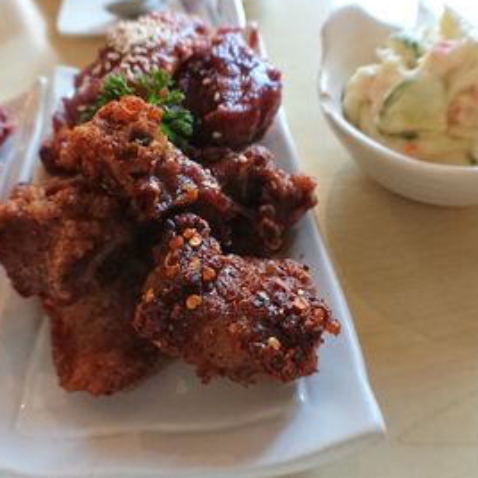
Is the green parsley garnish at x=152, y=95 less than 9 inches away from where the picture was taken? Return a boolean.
false

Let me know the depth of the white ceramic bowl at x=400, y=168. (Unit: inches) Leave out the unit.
18.2

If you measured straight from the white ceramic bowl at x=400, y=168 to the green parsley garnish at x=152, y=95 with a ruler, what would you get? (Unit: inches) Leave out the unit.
3.9

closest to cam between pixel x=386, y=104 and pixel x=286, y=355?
pixel x=286, y=355

